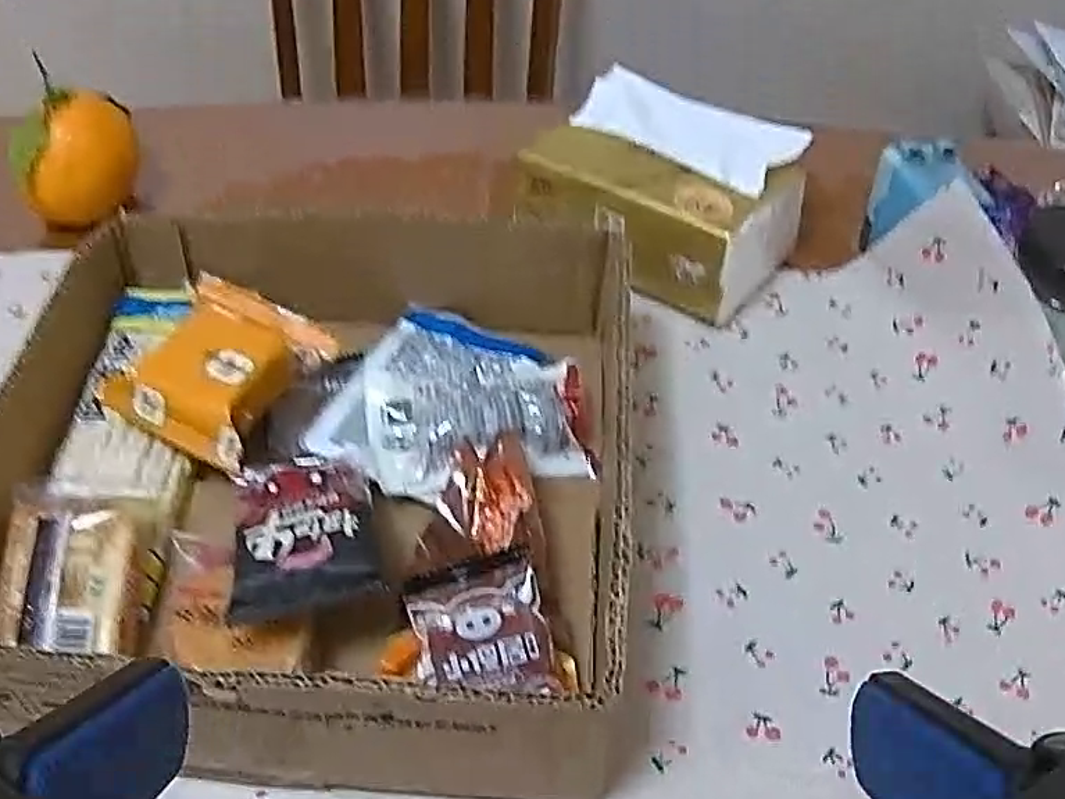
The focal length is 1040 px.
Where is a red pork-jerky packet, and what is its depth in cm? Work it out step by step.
Pixel: (476, 613)
Endpoints: (425, 651), (544, 618)
Apparent span = √((544 - 425)² + (651 - 618)²) = 123 px
Real span ≈ 4.3 cm
Depth = focal length × real span / apparent span = 1040 × 4.3 / 123 = 36.4 cm
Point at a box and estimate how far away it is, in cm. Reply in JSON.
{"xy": [708, 243], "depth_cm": 49.8}
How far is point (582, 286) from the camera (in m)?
0.491
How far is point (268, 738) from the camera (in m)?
0.321
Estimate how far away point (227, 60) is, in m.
1.344
